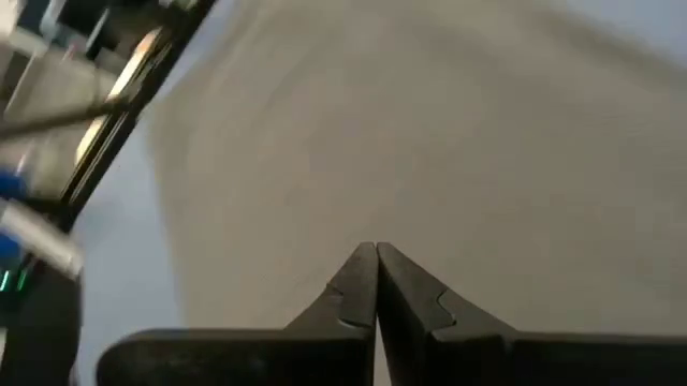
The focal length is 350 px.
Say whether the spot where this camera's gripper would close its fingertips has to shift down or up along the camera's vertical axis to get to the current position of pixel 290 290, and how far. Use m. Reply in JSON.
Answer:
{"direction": "down", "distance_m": 0.049}

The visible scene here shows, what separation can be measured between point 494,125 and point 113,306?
447 millimetres

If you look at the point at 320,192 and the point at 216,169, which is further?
the point at 216,169

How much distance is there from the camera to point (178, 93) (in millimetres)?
438

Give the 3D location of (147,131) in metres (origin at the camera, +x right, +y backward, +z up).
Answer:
(-0.268, -0.468, 0.086)

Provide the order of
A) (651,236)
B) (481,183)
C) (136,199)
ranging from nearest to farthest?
(651,236)
(481,183)
(136,199)

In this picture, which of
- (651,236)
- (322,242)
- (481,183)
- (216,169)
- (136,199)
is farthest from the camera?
(136,199)

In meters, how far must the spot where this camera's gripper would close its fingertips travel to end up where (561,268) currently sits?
0.099

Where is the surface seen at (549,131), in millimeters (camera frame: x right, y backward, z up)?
(101, -171, 31)

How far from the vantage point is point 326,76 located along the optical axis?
0.912 ft

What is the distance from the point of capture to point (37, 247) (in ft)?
1.679

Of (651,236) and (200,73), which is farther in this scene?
(200,73)

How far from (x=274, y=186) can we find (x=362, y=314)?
0.233 metres

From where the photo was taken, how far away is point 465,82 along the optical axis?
0.205 m

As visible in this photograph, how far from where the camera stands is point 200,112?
15.43 inches

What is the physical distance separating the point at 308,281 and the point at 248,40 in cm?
26.9

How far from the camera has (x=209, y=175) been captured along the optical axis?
34.7cm

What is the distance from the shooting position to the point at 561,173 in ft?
0.536

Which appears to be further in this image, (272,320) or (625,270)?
(272,320)

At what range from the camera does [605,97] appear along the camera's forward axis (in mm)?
160

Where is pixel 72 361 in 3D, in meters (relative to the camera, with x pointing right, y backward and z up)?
(-0.343, -0.433, -0.211)

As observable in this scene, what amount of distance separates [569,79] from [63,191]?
694 millimetres

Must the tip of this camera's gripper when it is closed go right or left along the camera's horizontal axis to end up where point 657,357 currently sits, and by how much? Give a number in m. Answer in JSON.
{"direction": "right", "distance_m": 0.021}

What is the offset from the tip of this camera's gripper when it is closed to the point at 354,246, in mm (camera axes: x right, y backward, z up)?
(-4, -114, -15)

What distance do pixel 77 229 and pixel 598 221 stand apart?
26.11 inches

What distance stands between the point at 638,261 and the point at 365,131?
16.2 cm

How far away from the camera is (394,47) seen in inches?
9.60
